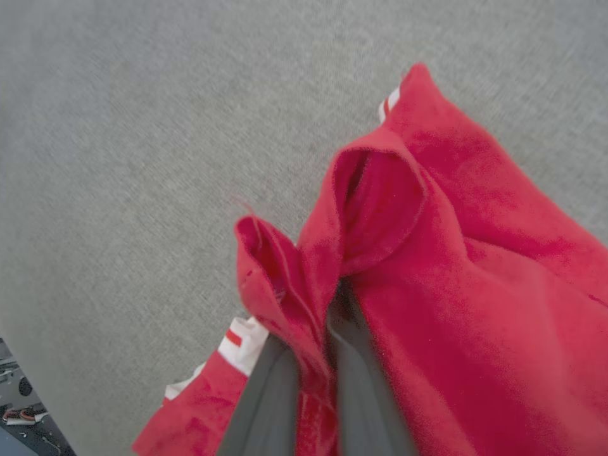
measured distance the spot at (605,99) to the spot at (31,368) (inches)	12
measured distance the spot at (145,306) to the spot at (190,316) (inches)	1
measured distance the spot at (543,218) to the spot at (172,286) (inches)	6
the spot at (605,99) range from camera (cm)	12
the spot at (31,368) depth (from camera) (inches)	7
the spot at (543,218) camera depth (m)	0.10
